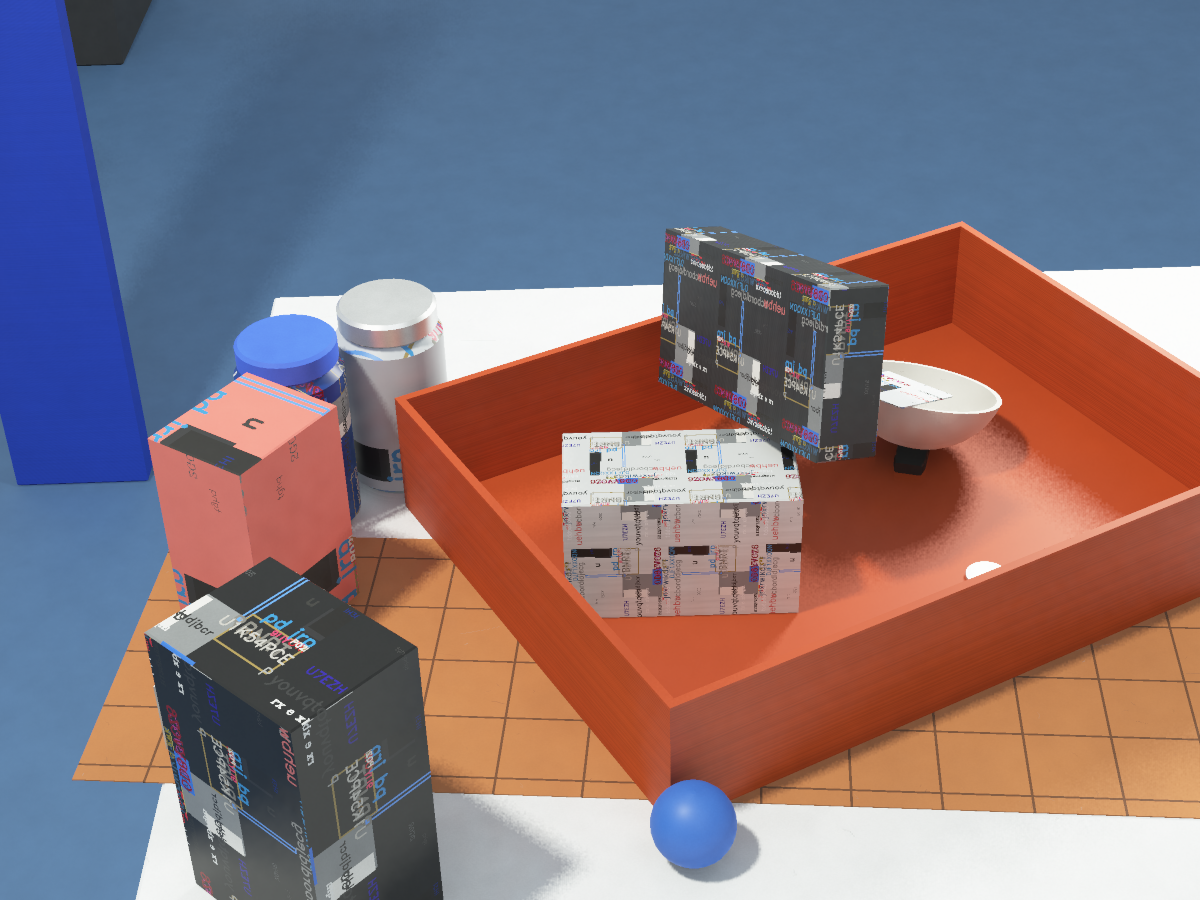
Prompt: which is nearer, the box at (x=296, y=744) or the surface at (x=1086, y=437)
Reply in plain English.
Response: Between the box at (x=296, y=744) and the surface at (x=1086, y=437), the one closer to the camera is the box at (x=296, y=744).

Prompt: Say the depth of the ball at (x=693, y=824). (in inches) A rough figure will do. Reply in plain English.
Response: The z-distance from the camera to the ball at (x=693, y=824) is 34 inches.

Prompt: Does the camera see the surface at (x=1038, y=547) from a shorter distance than the surface at (x=107, y=471)? Write 1 for yes and 0 for no.
Response: 1

Prompt: the surface at (x=895, y=472) further than 18 inches from cam
Write 1 for yes and 0 for no.
Response: 1

Prompt: I want to know how far the ball at (x=693, y=824) is from the surface at (x=1086, y=437). (in inches) A rough figure will do. Reply in plain English.
Response: The surface at (x=1086, y=437) lies at a distance from the ball at (x=693, y=824) of about 17 inches.

Prompt: I want to know how far the surface at (x=904, y=290) is from the camera. (in inches) A rough figure will do. Reply in plain English.
Response: The distance from the camera to the surface at (x=904, y=290) is 48 inches.

Prompt: the depth at the surface at (x=831, y=174)? (in inches) A rough figure will do. Reply in plain English.
Response: The camera sees the surface at (x=831, y=174) at a depth of 123 inches.

Prompt: Where along the depth axis is the surface at (x=546, y=581), counting from the camera? (in inches) A rough figure will do. Reply in plain English.
Response: The surface at (x=546, y=581) is at a depth of 37 inches.

